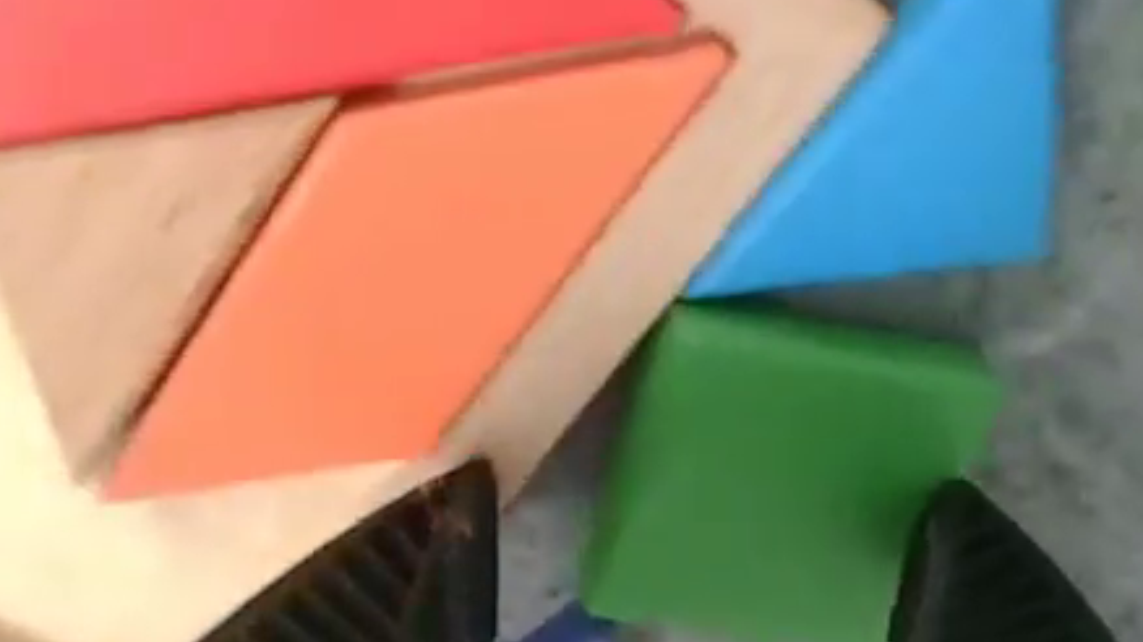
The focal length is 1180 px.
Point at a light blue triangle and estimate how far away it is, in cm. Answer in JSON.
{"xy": [917, 108], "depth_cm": 10.7}
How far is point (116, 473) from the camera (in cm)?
12.0
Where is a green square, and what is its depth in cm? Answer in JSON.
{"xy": [786, 473], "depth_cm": 12.2}
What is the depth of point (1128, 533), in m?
0.13
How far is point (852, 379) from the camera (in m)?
0.12
